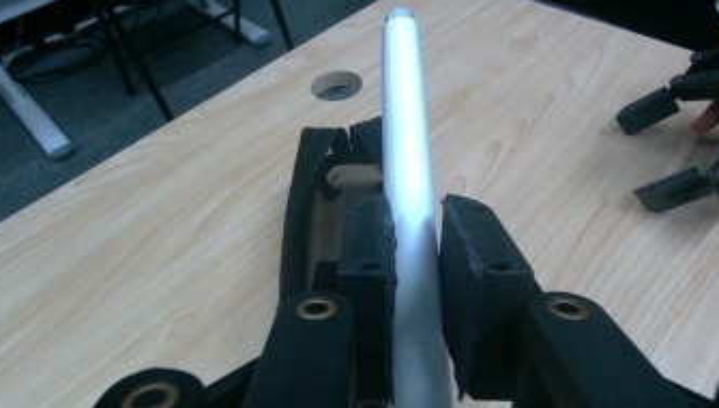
What's the spatial distance between point 271,153 and the lid at pixel 404,138?
Options: 153 millimeters | 284 millimeters

284 millimeters

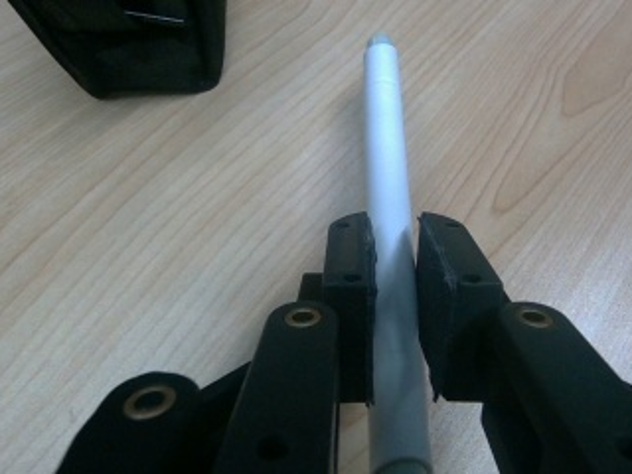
What's the spatial distance between point 70,313 and point 498,32?
Options: 324 millimeters | 791 millimeters | 208 millimeters | 507 millimeters

208 millimeters

